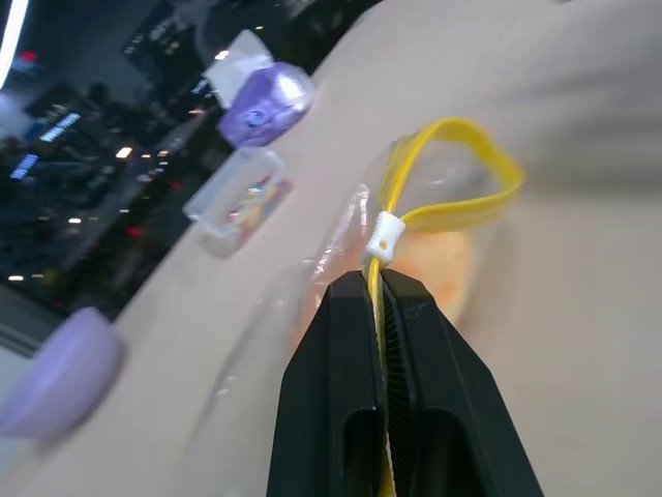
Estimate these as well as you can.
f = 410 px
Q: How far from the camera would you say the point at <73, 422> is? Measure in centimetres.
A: Looks like 37.1 centimetres.
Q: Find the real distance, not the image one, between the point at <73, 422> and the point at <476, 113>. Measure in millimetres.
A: 430 millimetres or so.
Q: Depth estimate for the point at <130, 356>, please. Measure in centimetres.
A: Roughly 39.6 centimetres from the viewpoint.
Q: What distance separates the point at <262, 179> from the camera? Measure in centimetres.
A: I'd estimate 45.3 centimetres.
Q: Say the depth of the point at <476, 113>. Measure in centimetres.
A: Estimated at 27.9 centimetres.
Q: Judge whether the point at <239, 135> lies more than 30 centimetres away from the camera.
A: Yes.
